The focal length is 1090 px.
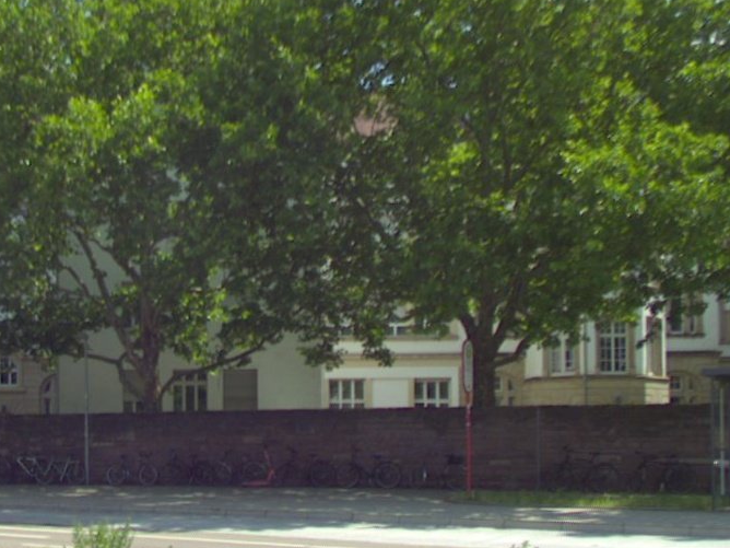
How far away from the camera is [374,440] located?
31.2 meters

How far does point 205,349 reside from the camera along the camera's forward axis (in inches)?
1495

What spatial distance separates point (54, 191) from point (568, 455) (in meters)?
15.0

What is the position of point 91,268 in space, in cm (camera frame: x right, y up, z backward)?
(-879, 29, -3491)

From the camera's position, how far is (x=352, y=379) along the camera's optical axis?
5986cm

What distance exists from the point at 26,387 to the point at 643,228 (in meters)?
38.1

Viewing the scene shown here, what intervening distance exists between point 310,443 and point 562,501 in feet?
29.1

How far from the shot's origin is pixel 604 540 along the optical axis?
1854 cm

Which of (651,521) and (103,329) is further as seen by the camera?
(103,329)

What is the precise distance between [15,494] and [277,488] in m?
7.49

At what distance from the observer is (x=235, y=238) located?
85.1 ft

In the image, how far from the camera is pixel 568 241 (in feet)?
86.0

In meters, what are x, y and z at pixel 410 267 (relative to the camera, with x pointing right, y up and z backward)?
(0.93, 0.12, -26.38)

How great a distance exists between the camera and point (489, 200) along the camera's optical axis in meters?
30.3

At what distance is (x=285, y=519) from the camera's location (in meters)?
22.3

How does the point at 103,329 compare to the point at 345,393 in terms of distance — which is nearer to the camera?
the point at 103,329

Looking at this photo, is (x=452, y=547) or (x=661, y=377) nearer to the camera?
(x=452, y=547)

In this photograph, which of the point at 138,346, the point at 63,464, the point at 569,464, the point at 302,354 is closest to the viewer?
the point at 569,464

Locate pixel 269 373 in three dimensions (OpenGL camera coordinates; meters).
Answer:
(-3.72, -3.79, -43.66)

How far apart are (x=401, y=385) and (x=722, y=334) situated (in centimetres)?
1901

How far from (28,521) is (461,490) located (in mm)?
12030

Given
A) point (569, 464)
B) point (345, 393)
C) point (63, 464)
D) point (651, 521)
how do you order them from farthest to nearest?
point (345, 393) → point (63, 464) → point (569, 464) → point (651, 521)

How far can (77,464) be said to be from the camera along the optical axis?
32.9 meters
